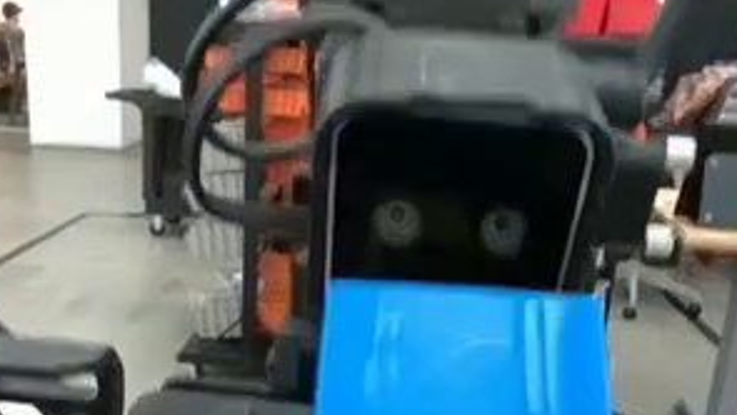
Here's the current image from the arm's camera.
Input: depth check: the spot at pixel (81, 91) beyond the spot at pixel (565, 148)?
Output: yes
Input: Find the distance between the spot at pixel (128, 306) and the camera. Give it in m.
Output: 3.21 m
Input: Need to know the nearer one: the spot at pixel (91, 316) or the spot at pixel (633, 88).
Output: the spot at pixel (633, 88)
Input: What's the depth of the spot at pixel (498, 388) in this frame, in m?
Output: 0.09 m
